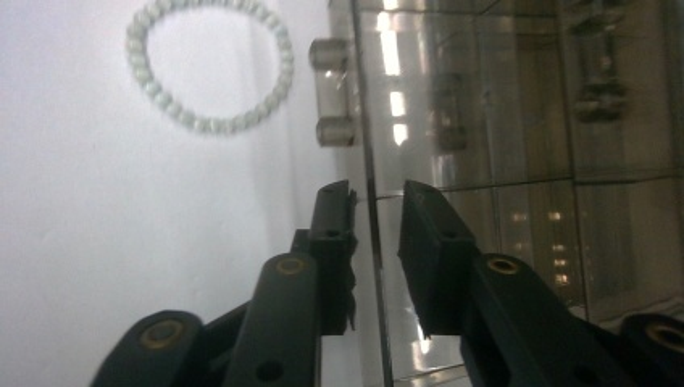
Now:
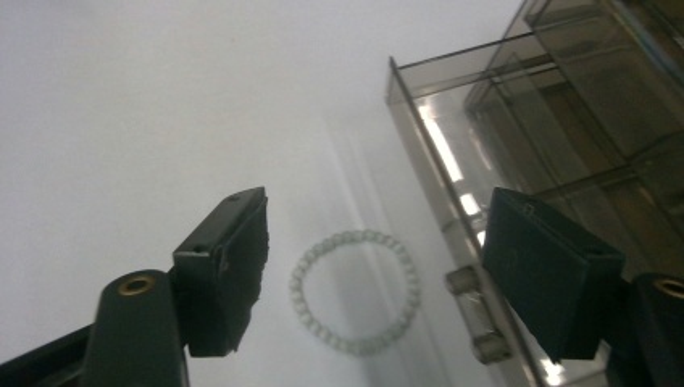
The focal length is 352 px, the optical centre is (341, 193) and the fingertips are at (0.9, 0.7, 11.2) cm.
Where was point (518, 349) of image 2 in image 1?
[362, 141]
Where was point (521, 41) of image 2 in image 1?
out of view
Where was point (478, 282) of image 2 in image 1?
[345, 60]
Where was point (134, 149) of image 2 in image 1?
out of view
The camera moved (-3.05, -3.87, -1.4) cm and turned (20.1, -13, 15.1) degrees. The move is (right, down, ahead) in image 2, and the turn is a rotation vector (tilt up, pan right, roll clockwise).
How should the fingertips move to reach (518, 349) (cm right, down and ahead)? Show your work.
Match in image 1: (362, 141)
Lens distortion: small
Without the rotation = (362, 141) rotated by (-20.1, 13, -15.1) degrees = (447, 250)
Shift in y = 250 - 349 = -99 px
Pixels from centre = 250 - 193 = 57 px
Depth = (focal length · move down - pixels from centre · move ahead) / shift = (352 · (-3.87) - 57 · (-1.4)) / (-99) = (-1362.24 - (-79.8)) / (-99) = -1282.44 / (-99) = 13.0 cm
Right of the camera = (x - centre x) · depth / focal length = (518 - 341) · 13.0 / 352 = 6.5 cm
Down from the camera = (y - centre y) · depth / focal length = (349 - 193) · 13.0 / 352 = 5.8 cm
Offset = (right, down, depth) - fingertips = (6.5, 5.8, 13.0) - (0.9, 0.7, 11.2) = (5.6, 5.1, 1.8) cm
If I closed now, would that point be between the fingertips? no
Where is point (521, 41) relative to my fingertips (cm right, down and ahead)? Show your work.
Match in image 1: out of view, so can't triangulate
Depth by eye ≈ 16.7 cm
Right of the camera = (x - centre x) · depth / focal length = (521 - 341) · 16.7 / 352 = 8.5 cm
Down from the camera = (y - centre y) · depth / focal length = (41 - 193) · 16.7 / 352 = -7.2 cm
Offset = (right, down, depth) - fingertips = (8.5, -7.2, 16.7) - (0.9, 0.7, 11.2) = (7.6, -7.9, 5.5) cm
If I closed now, would that point be between the fingertips? no
